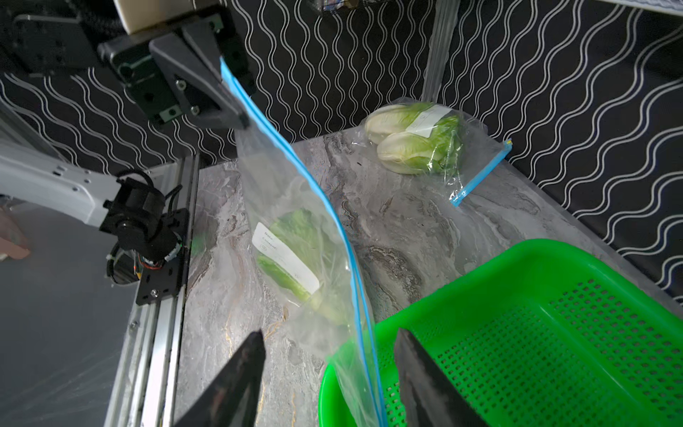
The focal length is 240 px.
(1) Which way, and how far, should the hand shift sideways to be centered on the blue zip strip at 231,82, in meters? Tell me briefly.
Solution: 0.069 m to the left, roughly.
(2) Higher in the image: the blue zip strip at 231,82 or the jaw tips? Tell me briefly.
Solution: The blue zip strip at 231,82 is higher in the image.
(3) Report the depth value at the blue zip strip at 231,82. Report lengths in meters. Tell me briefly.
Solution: The blue zip strip at 231,82 sits about 0.161 m away.
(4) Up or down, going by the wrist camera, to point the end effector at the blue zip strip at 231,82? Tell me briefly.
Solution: Should be up.
